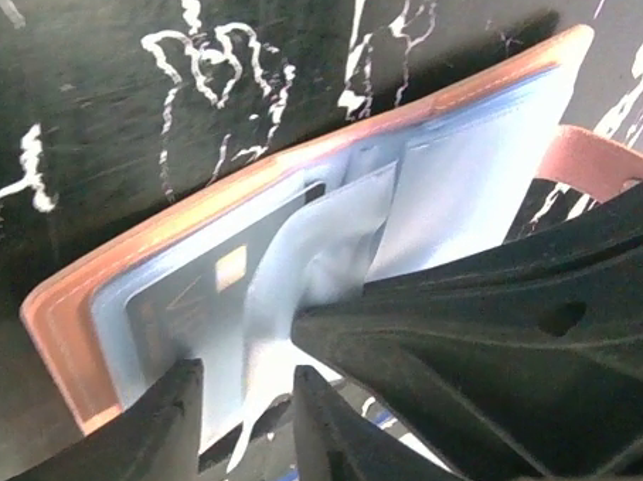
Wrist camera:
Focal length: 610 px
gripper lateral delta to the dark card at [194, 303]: Left by 0.4 in.
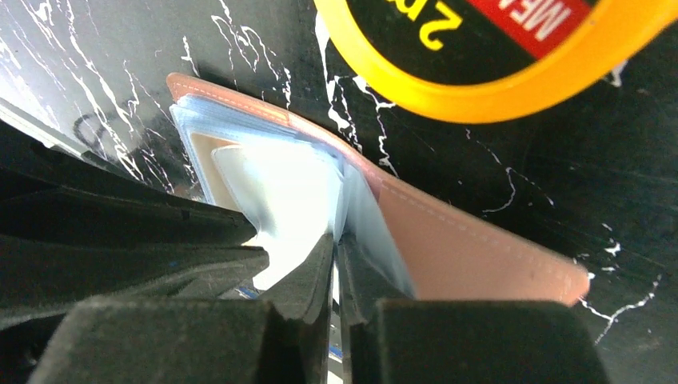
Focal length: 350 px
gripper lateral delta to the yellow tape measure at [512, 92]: Right by 1.1 in.
